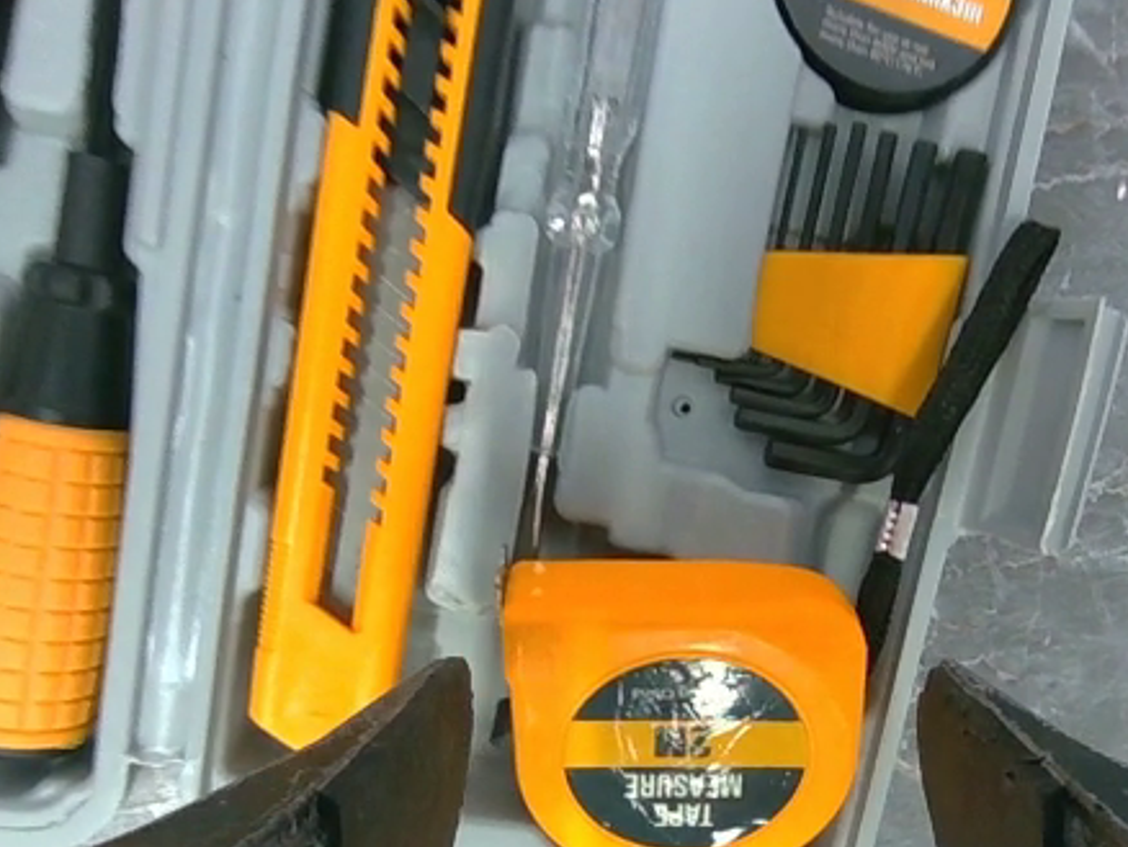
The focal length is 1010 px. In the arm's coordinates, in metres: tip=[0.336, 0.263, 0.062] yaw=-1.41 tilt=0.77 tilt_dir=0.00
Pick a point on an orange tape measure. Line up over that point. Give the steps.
Orange tape measure: pixel (686, 719)
Where the gripper would land: (683, 671)
Gap right in the picture ≈ 0.001 m
Gap up in the picture ≈ -0.008 m
Picture right, in the arm's axes = (cos(yaw), sin(yaw)) = (cos(-1.41), sin(-1.41)) = (0.160, -0.987)
Picture up, in the arm's axes = (-sin(yaw), cos(yaw)) = (0.987, 0.160)
Move = gap right * picture right + gap up * picture up = 0.001 * (0.160, -0.987) + (-0.008) * (0.987, 0.160) = (-0.008, -0.002) m
New position = tip + move = (0.336, 0.263) + (-0.008, -0.002) = (0.328, 0.261) m
Distance to move = sqrt((-0.008)^2 + (-0.002)^2) = 0.008 m
Lined up already (within 0.02 m)? 0.008 < 0.02, so yes
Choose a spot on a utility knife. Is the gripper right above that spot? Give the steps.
Utility knife: pixel (377, 333)
Where the gripper would land: (683, 671)
Gap right in the picture ≈ -0.046 m
Gap up in the picture ≈ 0.054 m
Picture right, in the arm's axes = (cos(yaw), sin(yaw)) = (cos(-1.41), sin(-1.41)) = (0.160, -0.987)
Picture up, in the arm's axes = (-sin(yaw), cos(yaw)) = (0.987, 0.160)
Move = gap right * picture right + gap up * picture up = -0.046 * (0.160, -0.987) + 0.054 * (0.987, 0.160) = (0.046, 0.054) m
New position = tip + move = (0.336, 0.263) + (0.046, 0.054) = (0.382, 0.317) m
Distance to move = sqrt(0.046^2 + 0.054^2) = 0.071 m
Lined up (within 0.02 m)? 0.071 >= 0.02, so no
